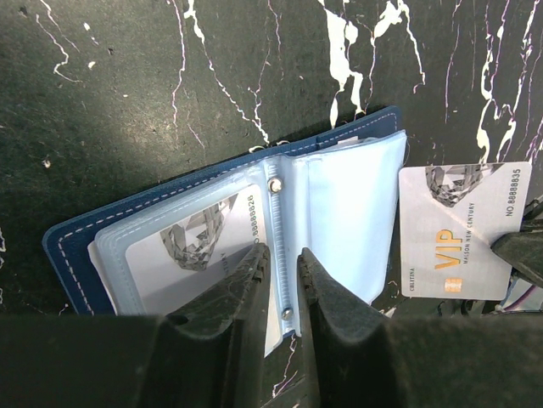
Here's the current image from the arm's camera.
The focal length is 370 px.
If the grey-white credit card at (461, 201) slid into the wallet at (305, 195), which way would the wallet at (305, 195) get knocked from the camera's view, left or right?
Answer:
Left
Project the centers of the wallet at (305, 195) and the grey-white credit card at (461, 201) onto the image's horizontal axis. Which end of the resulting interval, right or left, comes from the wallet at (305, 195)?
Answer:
Left
